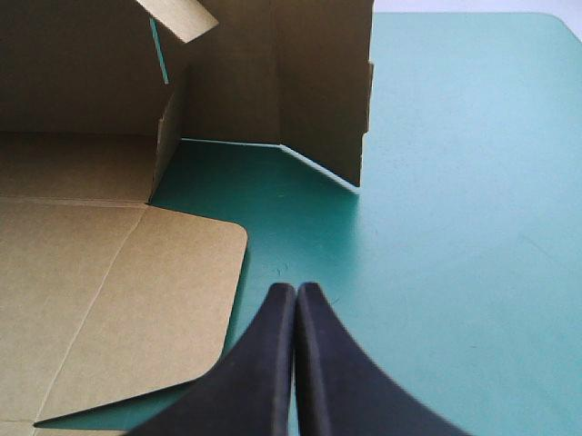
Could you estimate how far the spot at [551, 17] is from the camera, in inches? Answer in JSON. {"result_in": 25.8}
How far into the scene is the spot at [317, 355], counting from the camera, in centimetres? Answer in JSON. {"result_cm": 8.3}
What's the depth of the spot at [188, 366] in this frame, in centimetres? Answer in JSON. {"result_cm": 27.2}
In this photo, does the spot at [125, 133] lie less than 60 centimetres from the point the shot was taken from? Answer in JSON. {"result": true}
